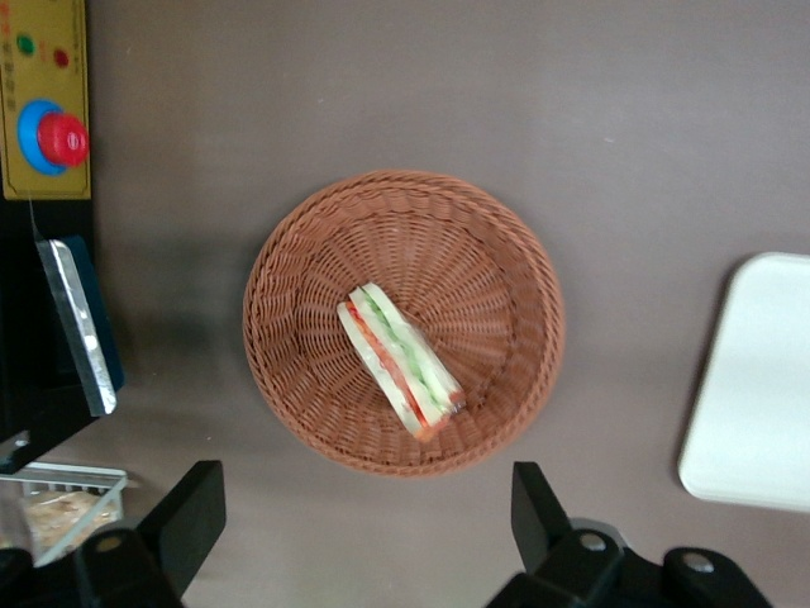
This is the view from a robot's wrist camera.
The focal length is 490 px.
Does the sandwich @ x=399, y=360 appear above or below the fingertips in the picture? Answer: above
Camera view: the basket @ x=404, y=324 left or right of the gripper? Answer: right
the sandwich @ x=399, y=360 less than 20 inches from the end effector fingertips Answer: yes
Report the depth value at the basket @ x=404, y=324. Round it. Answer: approximately 17 inches
